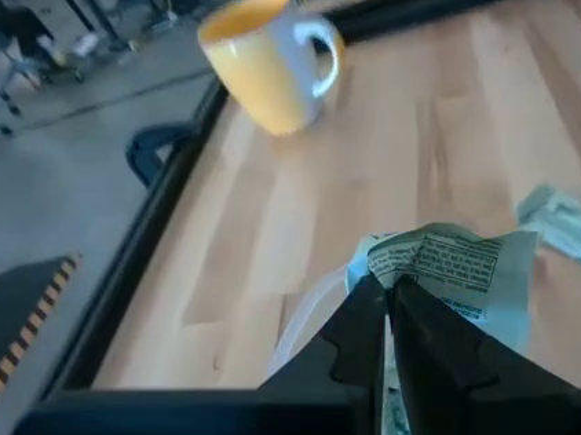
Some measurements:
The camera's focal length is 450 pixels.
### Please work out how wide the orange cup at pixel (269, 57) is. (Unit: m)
0.116 metres

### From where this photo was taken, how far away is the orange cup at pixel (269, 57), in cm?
34.7 centimetres

